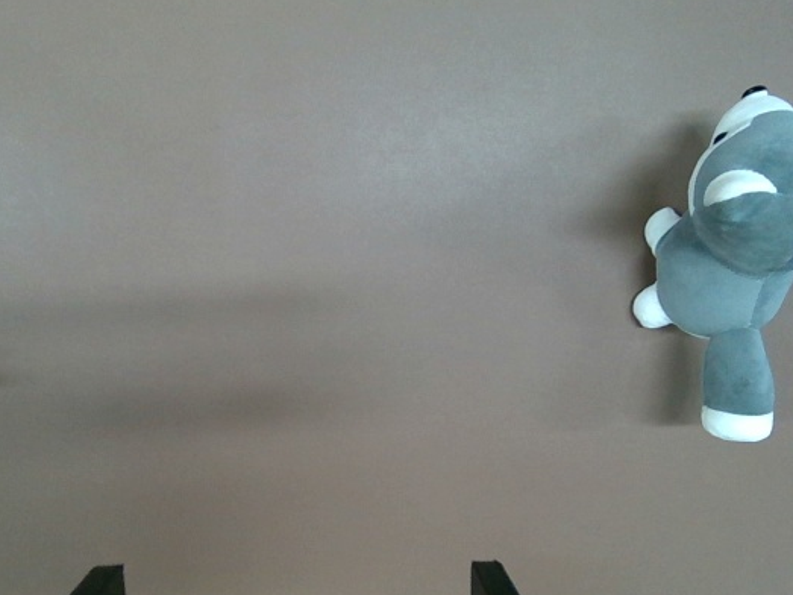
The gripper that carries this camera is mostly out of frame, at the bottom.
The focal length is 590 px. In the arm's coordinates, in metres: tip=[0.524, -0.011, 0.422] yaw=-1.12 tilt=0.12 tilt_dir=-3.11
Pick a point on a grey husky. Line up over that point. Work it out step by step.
Grey husky: at (736, 258)
Going straight down, the gripper lands at: (343, 321)
Offset right in the picture ≈ 0.300 m
Offset up in the picture ≈ 0.067 m
Picture right, in the arm's axes = (cos(yaw), sin(yaw)) = (cos(-1.12), sin(-1.12)) = (0.436, -0.900)
Picture up, in the arm's axes = (-sin(yaw), cos(yaw)) = (0.900, 0.436)
Move = offset right · picture right + offset up · picture up = 0.300 · (0.436, -0.900) + 0.067 · (0.900, 0.436) = (0.191, -0.241) m
Goal = tip + move = (0.524, -0.011) + (0.191, -0.241) = (0.715, -0.252) m
Distance to move = √(0.191² + (-0.241)²) = 0.308 m
Lined up before moving (within 0.02 m)? 0.308 ≥ 0.02, so no
